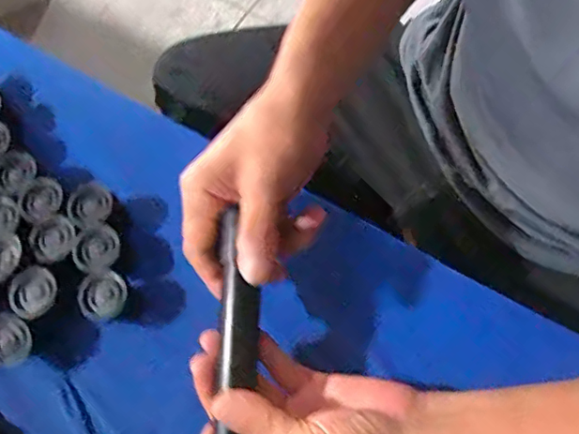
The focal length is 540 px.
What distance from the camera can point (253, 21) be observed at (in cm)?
135.9

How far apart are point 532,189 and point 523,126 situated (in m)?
0.05

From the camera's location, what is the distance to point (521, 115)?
0.36 metres

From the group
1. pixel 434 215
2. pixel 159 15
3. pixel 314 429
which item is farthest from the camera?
pixel 159 15

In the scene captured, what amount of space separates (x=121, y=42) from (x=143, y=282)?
1.03 metres

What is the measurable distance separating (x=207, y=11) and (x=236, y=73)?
83.1cm

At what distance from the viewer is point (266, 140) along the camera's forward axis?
1.120ft

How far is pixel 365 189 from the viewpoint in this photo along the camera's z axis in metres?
0.48

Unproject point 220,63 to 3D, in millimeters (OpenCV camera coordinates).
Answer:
(-74, -169, 626)

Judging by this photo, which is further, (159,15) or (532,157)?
(159,15)

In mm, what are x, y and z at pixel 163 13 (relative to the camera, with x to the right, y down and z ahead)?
(-293, -479, 1364)

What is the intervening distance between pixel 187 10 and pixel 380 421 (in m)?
1.27

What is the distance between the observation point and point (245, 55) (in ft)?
2.09

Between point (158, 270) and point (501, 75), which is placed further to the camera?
point (158, 270)

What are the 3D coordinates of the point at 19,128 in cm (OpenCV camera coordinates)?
(-21.6, -7.0, 46.8)

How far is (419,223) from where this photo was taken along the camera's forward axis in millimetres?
483

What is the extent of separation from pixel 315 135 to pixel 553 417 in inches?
8.91

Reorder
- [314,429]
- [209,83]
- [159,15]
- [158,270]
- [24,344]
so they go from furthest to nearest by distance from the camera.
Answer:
[159,15] → [209,83] → [158,270] → [24,344] → [314,429]

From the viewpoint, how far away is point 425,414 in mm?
308

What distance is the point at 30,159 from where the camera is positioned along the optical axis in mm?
452

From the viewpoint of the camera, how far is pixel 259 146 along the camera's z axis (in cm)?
34.0

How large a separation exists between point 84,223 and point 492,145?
31.3 cm

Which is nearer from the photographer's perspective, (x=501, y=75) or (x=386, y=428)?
(x=386, y=428)
